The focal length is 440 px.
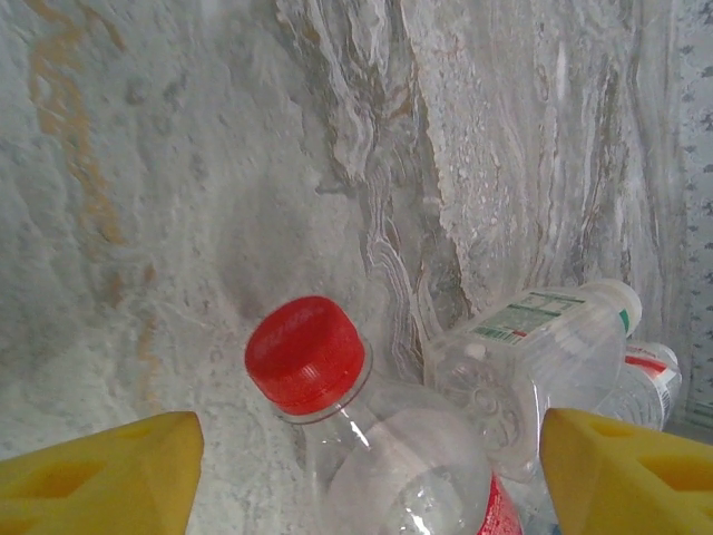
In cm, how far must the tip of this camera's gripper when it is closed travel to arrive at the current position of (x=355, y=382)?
2.2

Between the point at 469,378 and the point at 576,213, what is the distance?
0.18m

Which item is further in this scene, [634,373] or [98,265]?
[634,373]

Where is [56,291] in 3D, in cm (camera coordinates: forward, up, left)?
(10.5, -0.6, 7.5)

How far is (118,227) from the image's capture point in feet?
0.37

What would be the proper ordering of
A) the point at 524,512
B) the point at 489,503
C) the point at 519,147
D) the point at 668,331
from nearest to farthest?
the point at 489,503 < the point at 519,147 < the point at 524,512 < the point at 668,331

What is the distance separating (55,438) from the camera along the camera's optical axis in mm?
109

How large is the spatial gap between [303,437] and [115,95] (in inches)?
4.98

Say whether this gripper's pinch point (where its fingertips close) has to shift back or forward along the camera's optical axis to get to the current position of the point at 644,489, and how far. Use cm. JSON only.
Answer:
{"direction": "back", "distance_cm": 3.4}

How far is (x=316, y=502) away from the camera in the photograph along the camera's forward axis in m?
0.17

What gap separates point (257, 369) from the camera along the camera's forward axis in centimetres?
10.8

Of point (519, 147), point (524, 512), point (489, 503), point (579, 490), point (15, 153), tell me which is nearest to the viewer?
point (579, 490)

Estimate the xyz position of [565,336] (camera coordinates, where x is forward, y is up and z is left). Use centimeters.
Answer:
(19.9, -3.1, -9.3)

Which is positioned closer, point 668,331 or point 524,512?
point 524,512

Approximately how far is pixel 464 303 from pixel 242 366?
12.4cm

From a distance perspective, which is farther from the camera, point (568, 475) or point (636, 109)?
point (636, 109)

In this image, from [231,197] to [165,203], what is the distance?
2.0 centimetres

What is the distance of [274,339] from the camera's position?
11.0cm

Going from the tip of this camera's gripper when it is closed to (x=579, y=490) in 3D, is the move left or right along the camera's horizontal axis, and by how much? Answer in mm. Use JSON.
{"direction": "right", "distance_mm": 37}

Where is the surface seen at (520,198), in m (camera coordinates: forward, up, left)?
(0.250, 0.040, -0.091)

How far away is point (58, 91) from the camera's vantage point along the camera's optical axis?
0.332 ft

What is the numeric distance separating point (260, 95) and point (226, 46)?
1.6 cm

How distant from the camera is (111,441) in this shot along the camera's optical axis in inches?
2.94

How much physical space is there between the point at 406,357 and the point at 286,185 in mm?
96

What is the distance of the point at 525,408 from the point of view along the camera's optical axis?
17.0 centimetres

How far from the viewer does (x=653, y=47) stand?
0.37 metres

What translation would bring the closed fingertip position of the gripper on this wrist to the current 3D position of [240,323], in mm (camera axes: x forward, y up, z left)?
(47, 17, 40)
